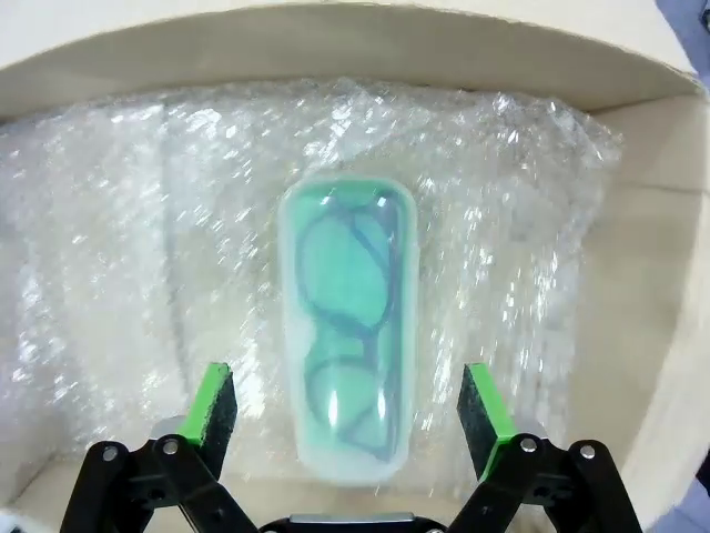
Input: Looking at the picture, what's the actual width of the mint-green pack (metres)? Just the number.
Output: 0.06
